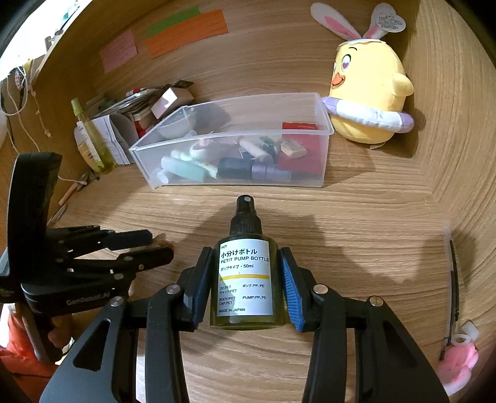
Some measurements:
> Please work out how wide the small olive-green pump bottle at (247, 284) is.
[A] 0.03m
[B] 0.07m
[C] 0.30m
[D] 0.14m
A
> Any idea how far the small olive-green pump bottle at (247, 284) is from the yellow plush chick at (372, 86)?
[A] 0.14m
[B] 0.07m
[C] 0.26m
C
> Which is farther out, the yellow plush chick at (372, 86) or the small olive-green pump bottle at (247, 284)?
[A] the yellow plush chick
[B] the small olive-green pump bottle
A
